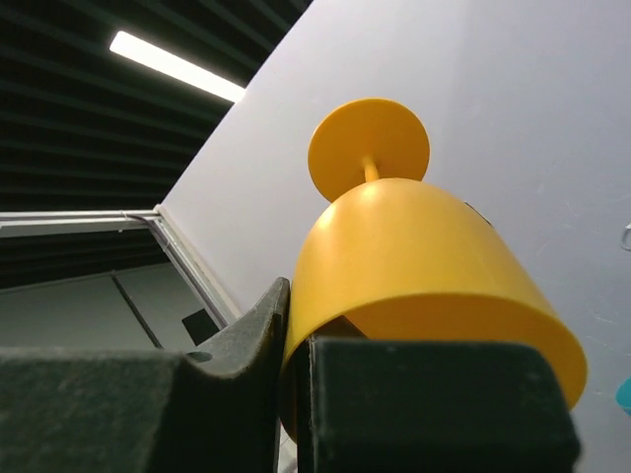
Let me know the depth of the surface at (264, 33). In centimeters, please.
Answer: 274.4 cm.
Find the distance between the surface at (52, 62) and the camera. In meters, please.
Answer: The depth is 2.047 m.
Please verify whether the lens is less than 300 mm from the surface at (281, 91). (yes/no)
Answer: No
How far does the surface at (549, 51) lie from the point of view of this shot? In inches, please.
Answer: Somewhere near 22.5 in.
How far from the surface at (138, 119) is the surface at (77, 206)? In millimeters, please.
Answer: Somewhere around 843 mm.
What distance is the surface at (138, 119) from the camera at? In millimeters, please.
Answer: Maybe 2689 mm.
